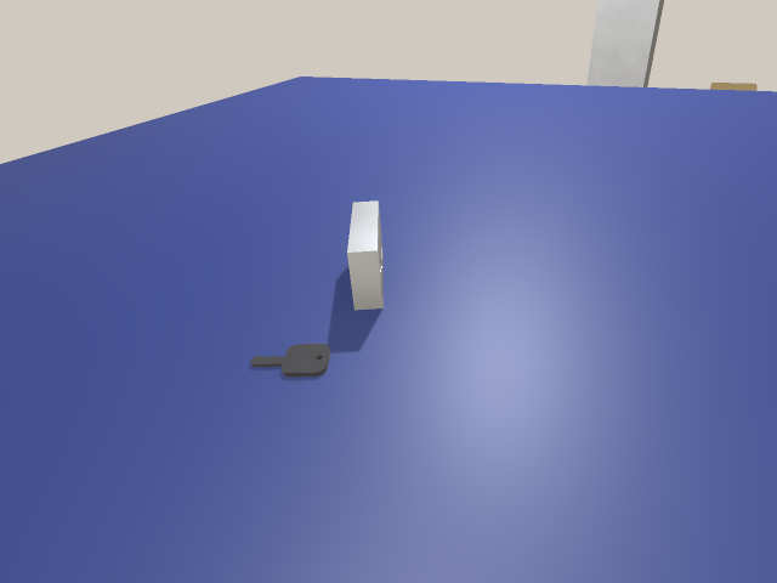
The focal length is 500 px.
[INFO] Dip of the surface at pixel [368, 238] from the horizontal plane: 0°
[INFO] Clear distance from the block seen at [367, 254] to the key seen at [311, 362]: 4.4 centimeters
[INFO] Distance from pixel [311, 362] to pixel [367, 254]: 7.9 centimeters
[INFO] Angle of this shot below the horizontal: 32°
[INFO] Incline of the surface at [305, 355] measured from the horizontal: 0°
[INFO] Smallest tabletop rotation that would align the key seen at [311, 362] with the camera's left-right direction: 2°
